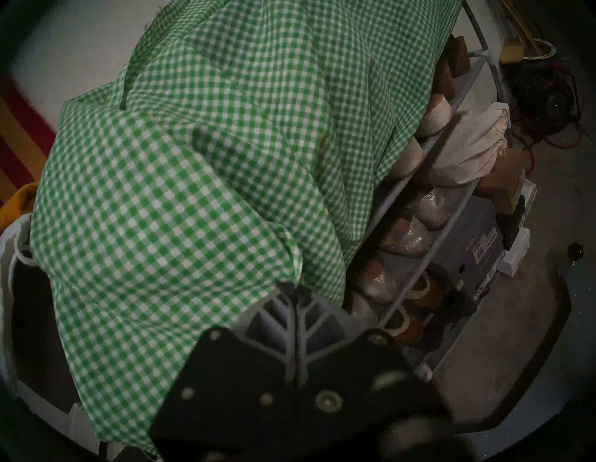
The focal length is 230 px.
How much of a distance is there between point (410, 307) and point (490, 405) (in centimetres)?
46.5

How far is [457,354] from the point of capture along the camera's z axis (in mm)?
651

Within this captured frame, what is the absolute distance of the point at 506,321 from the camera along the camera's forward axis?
60.0cm

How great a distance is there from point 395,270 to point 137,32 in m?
0.68

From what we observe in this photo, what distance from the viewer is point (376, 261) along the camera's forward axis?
0.41 meters

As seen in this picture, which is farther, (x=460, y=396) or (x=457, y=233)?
(x=460, y=396)

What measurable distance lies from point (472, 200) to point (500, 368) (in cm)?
54.4

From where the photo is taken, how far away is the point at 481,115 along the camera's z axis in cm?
39.1

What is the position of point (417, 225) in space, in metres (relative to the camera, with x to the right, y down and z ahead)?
(0.210, -0.008, 0.381)

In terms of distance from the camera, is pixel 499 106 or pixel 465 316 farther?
pixel 465 316

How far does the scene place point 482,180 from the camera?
47.1cm

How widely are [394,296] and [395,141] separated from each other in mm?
271

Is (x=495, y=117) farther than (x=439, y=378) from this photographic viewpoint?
No

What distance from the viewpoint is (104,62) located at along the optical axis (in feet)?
1.07

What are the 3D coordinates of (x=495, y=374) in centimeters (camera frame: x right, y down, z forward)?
(59.9, 43.8, 53.3)

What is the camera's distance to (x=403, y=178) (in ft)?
1.02

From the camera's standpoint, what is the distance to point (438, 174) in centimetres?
44.9
